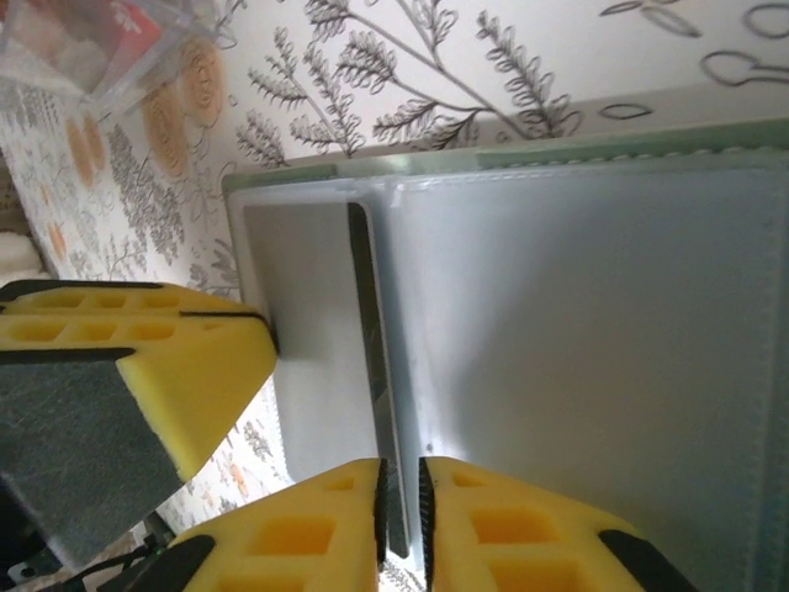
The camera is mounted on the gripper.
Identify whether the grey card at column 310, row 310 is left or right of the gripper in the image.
left

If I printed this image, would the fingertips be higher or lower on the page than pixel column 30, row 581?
higher

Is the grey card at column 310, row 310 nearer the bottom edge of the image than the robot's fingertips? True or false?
false

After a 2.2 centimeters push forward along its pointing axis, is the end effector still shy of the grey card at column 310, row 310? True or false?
true

